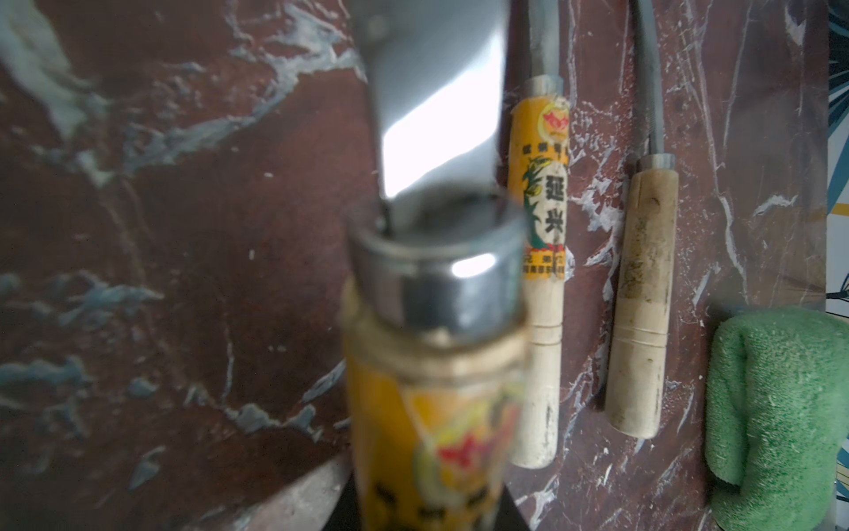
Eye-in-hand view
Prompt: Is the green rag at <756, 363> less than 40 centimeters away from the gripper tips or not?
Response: Yes.

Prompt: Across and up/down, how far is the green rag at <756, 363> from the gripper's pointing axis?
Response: 22.8 centimeters to the right and 6.0 centimeters down.

